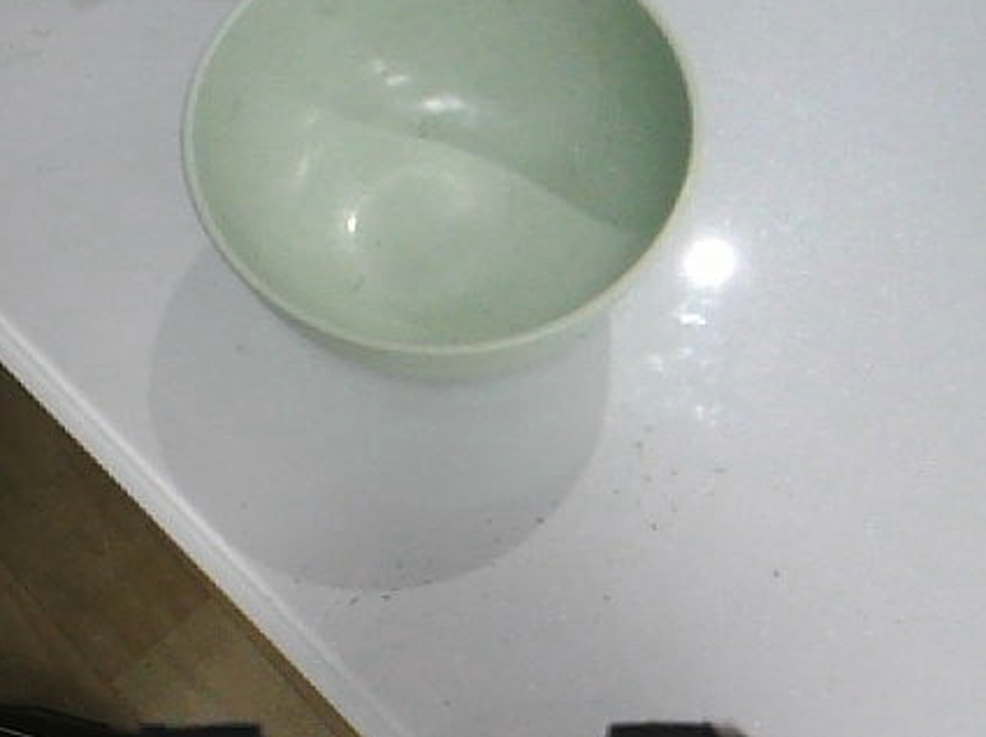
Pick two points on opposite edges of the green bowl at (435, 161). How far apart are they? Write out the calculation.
True size ≈ 12.7 cm
Opposite edges: (186, 165), (687, 165)
Size in pixels = 687 - 186 = 501 px
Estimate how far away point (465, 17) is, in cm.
33.8
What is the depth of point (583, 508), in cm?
32.6
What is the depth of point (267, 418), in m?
0.339
